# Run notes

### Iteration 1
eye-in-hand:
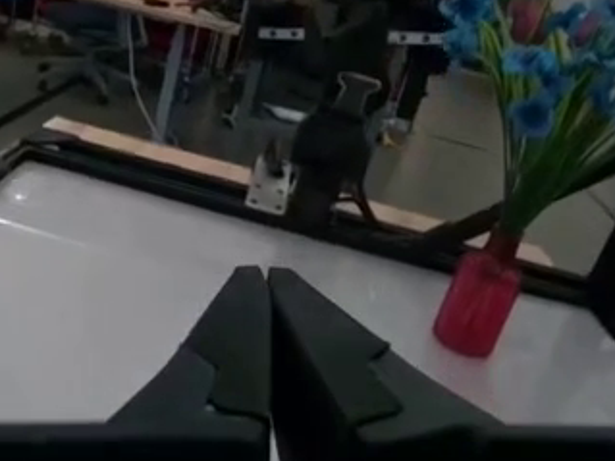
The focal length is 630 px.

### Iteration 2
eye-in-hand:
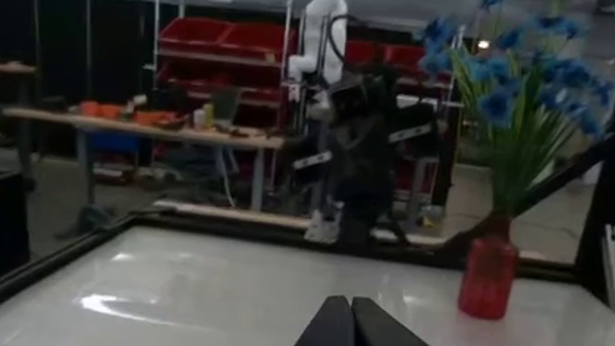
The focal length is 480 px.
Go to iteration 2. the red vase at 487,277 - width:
6 cm.
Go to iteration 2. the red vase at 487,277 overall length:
13 cm.
